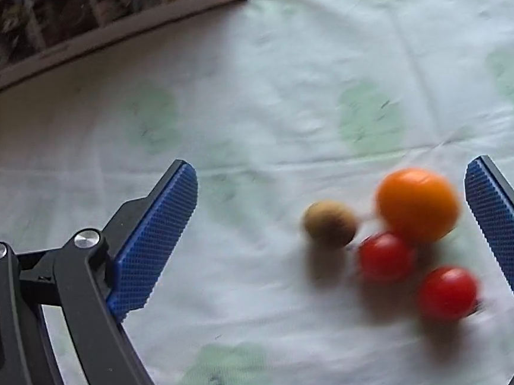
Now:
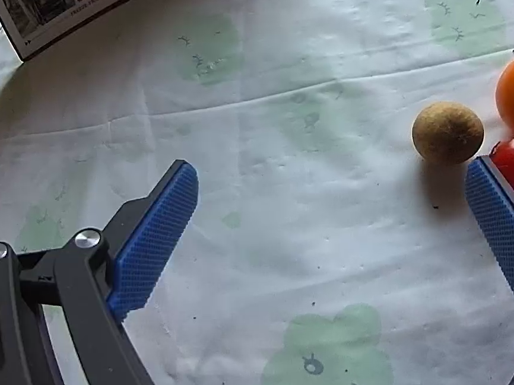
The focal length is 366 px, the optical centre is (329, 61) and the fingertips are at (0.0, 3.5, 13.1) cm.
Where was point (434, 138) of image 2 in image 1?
[316, 228]
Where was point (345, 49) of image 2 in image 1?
[262, 138]
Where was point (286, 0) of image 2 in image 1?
[222, 84]
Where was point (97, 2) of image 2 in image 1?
[62, 52]
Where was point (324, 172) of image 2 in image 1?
[235, 240]
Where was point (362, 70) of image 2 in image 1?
[274, 159]
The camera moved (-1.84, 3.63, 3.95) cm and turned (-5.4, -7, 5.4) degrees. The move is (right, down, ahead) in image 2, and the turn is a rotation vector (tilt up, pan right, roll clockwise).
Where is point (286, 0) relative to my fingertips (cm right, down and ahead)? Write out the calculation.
Same point in image 1: (222, 84)
Lens distortion: small
Corrected for the turn = (222, 84) rotated by (5.4, 7, -5.4) degrees = (270, 57)
Disparity in y = 57 − 0 = 57 px
Pixels from centre = 57 − 61 = -4 px
Depth = (focal length × move down − pixels from centre × move ahead) / disparity = (366 × 3.63 − (-4) × 3.95) / 57 = (1328.58 − (-15.8)) / 57 = 1344.38 / 57 = 23.6 cm
Right of the camera = (x − centre x) × depth / focal length = (286 − 329) × 23.6 / 366 = -2.8 cm
Down from the camera = (y − centre y) × depth / focal length = (0 − 61) × 23.6 / 366 = -3.9 cm
Offset = (right, down, depth) − fingertips = (-2.8, -3.9, 23.6) − (0.0, 3.5, 13.1) = (-2.8, -7.4, 10.5) cm
Would the fingertips close on that exact spot? no
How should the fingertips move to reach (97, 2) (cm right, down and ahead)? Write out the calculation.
Same point in image 1: (62, 52)
Lens distortion: too large to triangulate
Estimated depth ≈ 26.2 cm
Right of the camera ≈ -19.8 cm
Down from the camera ≈ -5.0 cm
Offset = (right, down, depth) − fingertips = (-19.8, -5.0, 26.2) − (0.0, 3.5, 13.1) = (-19.8, -8.5, 13.1) cm
Would the fingertips close on that exact spot? no
